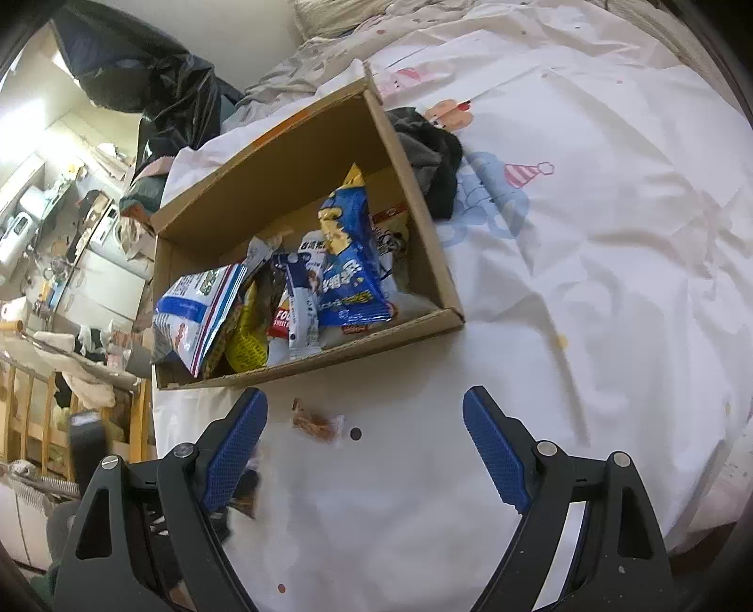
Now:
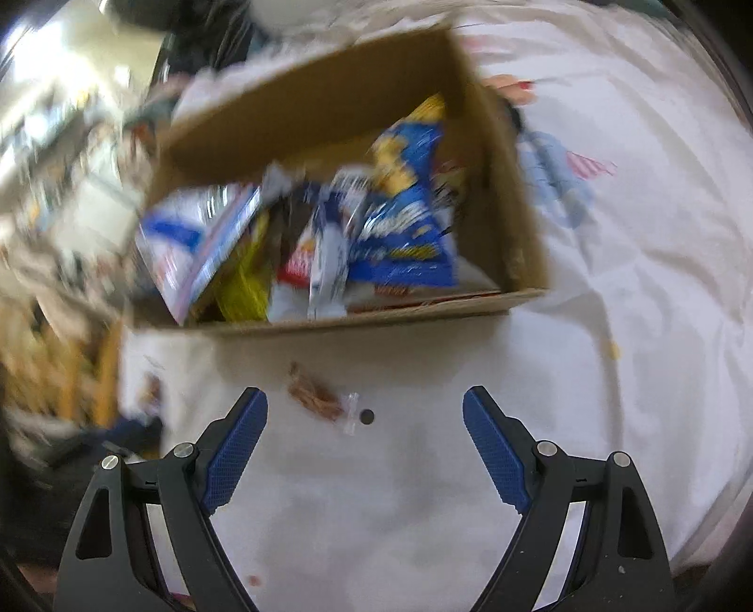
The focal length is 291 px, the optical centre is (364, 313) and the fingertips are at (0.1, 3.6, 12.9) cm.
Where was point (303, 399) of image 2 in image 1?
[303, 426]
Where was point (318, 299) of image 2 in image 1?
[297, 345]
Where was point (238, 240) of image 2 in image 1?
[232, 306]
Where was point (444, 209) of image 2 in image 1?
[386, 254]
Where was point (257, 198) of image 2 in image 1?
[244, 269]
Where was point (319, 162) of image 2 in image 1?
[292, 226]
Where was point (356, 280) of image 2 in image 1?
[327, 326]
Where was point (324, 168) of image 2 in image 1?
[296, 232]
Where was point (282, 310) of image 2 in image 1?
[279, 357]
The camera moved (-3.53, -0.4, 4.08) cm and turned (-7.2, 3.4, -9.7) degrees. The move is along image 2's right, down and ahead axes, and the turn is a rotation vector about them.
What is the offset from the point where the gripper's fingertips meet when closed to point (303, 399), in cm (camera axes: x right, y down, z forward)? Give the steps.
Match in image 1: (303, 426)
Lens distortion: too large to triangulate
Depth ~ 19.3 cm
Right of the camera ~ -4.2 cm
Down from the camera ~ 6.0 cm
Offset = (right, down, depth) - fingertips = (-4.2, 6.0, 19.3) - (0.1, 3.6, 12.9) = (-4.3, 2.4, 6.4) cm
Would closing now pinch that exact spot? no
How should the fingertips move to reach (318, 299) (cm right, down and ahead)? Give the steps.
Match in image 1: (297, 345)
Lens distortion: small
Corrected for the turn = (297, 345) rotated by (7.2, -3.4, 9.7) degrees = (277, 295)
Disparity in x = 277 - 318 = -41 px
Pixels from centre = 277 - 364 = -87 px
Depth = (focal length * move right - pixels from centre * move ahead) / disparity = (291 * (-3.53) - (-87) * 4.08) / (-41) = (-1027.23 - (-354.96)) / (-41) = -672.27 / (-41) = 16.4 cm
Right of the camera = (x - centre x) * depth / focal length = (318 - 364) * 16.4 / 291 = -2.6 cm
Down from the camera = (y - centre y) * depth / focal length = (299 - 313) * 16.4 / 291 = -0.8 cm
Offset = (right, down, depth) - fingertips = (-2.6, -0.8, 16.4) - (0.1, 3.6, 12.9) = (-2.7, -4.4, 3.5) cm
Would closing now pinch that exact spot? no
